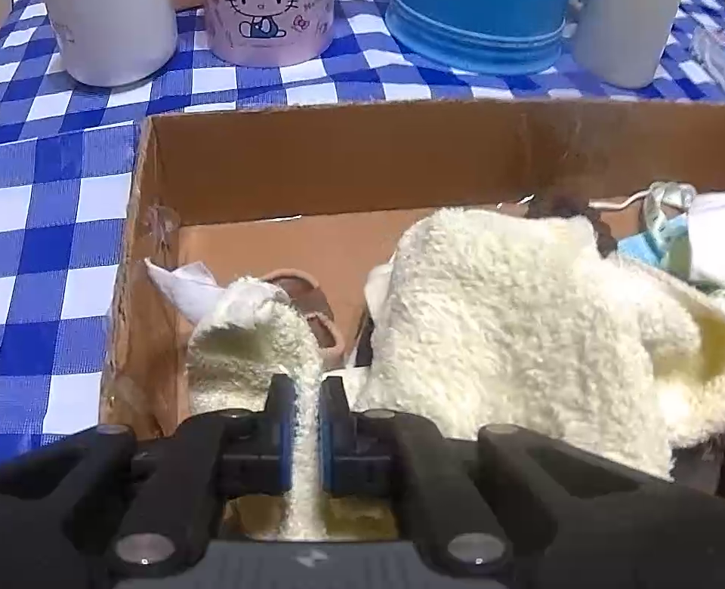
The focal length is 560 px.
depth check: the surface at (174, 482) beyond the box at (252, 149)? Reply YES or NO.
NO.
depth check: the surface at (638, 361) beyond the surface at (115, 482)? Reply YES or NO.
YES.
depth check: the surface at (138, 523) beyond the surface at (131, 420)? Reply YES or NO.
NO.
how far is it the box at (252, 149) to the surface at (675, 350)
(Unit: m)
Around 0.171 meters.
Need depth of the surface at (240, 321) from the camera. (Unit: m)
Around 0.138 meters.
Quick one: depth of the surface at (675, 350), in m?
Around 0.126 meters.
